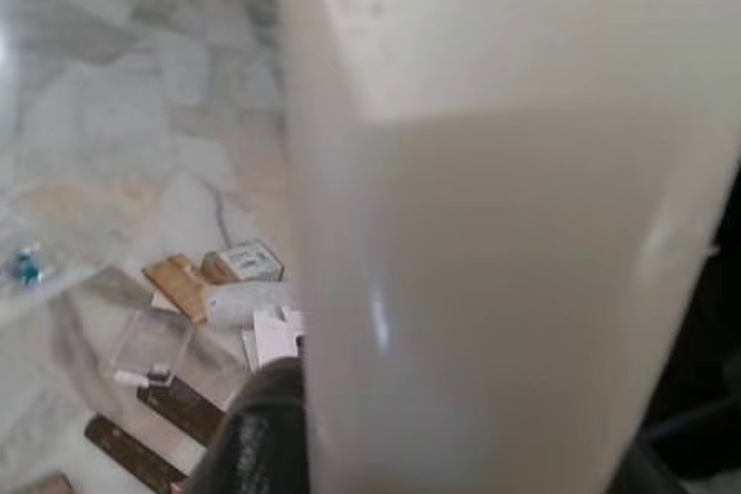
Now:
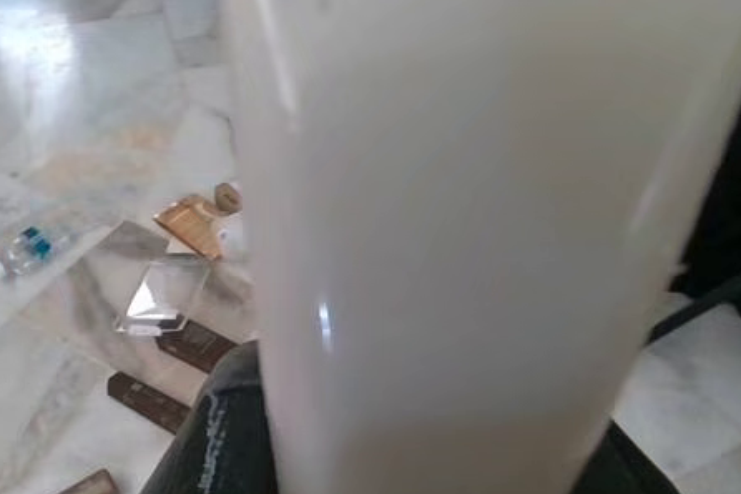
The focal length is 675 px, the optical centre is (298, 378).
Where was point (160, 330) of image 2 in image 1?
[147, 380]
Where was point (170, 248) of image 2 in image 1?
[155, 302]
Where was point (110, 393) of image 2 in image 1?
[87, 434]
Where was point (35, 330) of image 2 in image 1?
[11, 354]
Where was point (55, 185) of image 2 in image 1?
[42, 213]
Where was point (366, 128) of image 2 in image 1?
out of view
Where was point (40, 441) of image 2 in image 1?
[8, 471]
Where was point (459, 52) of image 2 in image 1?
out of view
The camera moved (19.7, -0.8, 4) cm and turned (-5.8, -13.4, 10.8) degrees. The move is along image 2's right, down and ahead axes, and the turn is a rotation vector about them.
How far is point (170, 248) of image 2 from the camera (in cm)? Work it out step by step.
Match in image 1: (155, 302)
Lens distortion: small
Without the rotation = (155, 302) rotated by (5.8, 13.4, -10.8) degrees = (295, 248)
Disparity in x = 295 - 170 = 125 px
Pixels from centre = 295 - 298 = -3 px
Depth = (focal length * move right - pixels from centre * move ahead) / disparity = (675 * 19.7 - (-3) * 4) / 125 = (13297.5 - (-12)) / 125 = 13309.5 / 125 = 106.5 cm
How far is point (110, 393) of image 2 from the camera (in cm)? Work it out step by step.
Match in image 1: (87, 434)
Lens distortion: small
Without the rotation = (87, 434) rotated by (5.8, 13.4, -10.8) degrees = (258, 387)
Disparity in x = 258 - 110 = 148 px
Pixels from centre = 258 - 298 = -40 px
Depth = (focal length * move right - pixels from centre * move ahead) / disparity = (675 * 19.7 - (-40) * 4) / 148 = (13297.5 - (-160)) / 148 = 13457.5 / 148 = 90.9 cm
